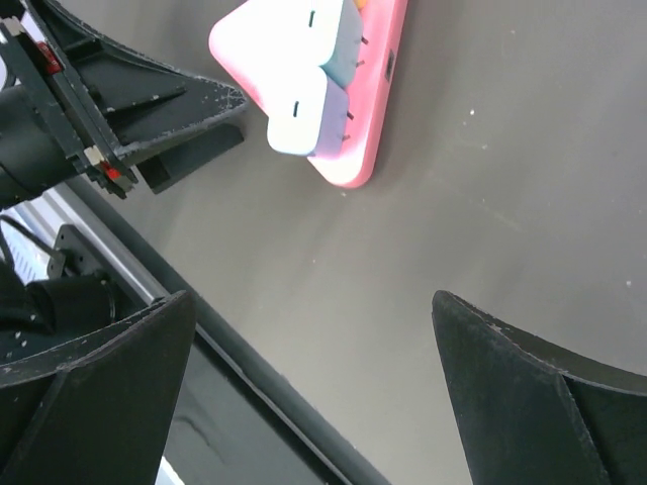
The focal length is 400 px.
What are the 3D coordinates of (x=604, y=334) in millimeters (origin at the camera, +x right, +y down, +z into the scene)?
(145, 46, 202)

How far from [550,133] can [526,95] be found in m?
0.025

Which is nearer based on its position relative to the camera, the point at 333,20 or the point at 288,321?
the point at 333,20

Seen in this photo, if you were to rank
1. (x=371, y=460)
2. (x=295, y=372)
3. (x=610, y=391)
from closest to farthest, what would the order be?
1. (x=610, y=391)
2. (x=371, y=460)
3. (x=295, y=372)

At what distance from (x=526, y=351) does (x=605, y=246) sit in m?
0.149

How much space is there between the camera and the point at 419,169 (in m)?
0.244

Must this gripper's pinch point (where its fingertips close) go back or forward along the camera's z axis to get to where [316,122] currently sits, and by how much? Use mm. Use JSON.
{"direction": "forward", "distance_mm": 46}

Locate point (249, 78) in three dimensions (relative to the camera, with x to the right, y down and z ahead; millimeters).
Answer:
(-46, -105, 246)

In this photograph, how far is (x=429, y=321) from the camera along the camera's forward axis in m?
0.246

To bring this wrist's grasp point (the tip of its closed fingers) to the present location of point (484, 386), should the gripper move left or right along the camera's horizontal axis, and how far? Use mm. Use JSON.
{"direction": "right", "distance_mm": 46}

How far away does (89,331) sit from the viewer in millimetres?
355

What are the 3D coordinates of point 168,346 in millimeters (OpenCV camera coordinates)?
(-48, 31, 121)

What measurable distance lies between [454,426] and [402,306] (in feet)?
0.259

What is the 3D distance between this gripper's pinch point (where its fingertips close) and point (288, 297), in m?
0.150

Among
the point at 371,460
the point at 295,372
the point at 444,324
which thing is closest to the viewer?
the point at 444,324

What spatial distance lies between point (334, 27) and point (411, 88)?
0.245ft

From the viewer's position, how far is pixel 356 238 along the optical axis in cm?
26.6

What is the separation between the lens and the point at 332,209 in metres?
0.274

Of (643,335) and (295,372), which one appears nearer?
(643,335)

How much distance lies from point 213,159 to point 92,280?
0.607 ft

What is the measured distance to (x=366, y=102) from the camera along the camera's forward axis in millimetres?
225

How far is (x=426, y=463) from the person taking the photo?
251 millimetres

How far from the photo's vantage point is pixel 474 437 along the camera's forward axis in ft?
0.362

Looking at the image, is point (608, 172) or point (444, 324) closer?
point (444, 324)

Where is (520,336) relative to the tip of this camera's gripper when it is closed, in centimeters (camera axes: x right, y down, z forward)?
(5.3, 0.3, -5.0)

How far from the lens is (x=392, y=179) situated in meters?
0.252

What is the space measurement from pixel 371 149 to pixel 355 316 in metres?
0.111
